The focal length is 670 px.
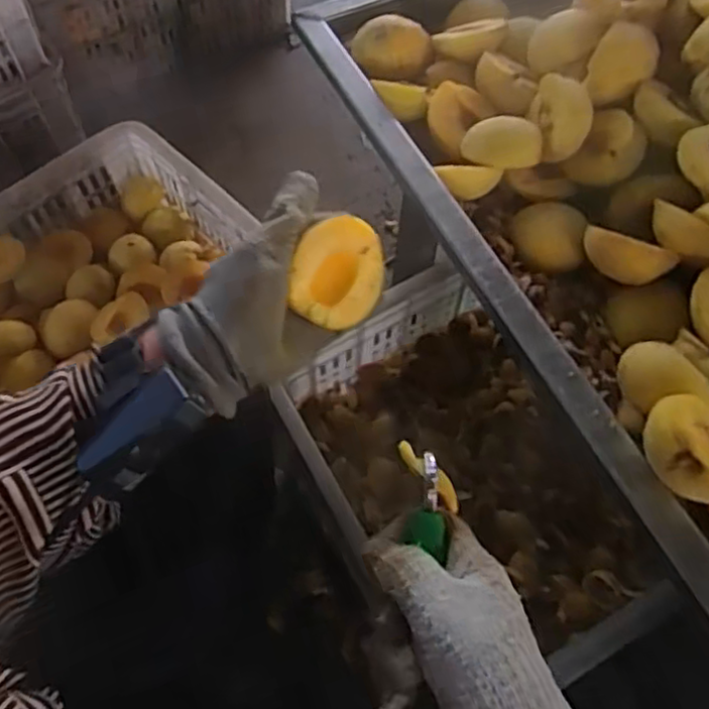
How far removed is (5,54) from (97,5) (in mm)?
278

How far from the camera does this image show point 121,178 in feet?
2.869

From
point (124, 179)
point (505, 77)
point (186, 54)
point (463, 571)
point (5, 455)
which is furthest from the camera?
point (186, 54)

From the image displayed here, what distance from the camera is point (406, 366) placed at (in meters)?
0.808

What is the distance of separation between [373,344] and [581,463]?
0.252 meters

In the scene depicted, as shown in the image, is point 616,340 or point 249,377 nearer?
point 249,377

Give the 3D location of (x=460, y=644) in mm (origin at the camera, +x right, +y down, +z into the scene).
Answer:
(47, 135, 346)

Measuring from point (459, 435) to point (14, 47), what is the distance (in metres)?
0.748

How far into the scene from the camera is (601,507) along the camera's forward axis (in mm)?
757

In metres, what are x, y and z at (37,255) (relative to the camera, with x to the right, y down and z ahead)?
(-0.395, -0.123, 0.786)

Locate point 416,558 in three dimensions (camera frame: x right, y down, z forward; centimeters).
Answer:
(2.9, 10.3, 37.1)

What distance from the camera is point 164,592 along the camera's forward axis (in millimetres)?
446

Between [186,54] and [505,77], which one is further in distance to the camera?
[186,54]

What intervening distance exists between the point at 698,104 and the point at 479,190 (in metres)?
0.182

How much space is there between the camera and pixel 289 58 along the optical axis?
129.6 centimetres

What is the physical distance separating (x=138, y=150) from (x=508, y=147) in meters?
0.498

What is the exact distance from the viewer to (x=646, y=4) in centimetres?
58.3

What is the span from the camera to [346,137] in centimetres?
121.5

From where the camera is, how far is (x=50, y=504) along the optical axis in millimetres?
347

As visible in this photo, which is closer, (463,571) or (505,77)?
(463,571)

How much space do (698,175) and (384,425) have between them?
389mm

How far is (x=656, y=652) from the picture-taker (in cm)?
92.4

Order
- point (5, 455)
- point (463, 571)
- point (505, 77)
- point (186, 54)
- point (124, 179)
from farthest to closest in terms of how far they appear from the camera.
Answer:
point (186, 54)
point (124, 179)
point (505, 77)
point (463, 571)
point (5, 455)
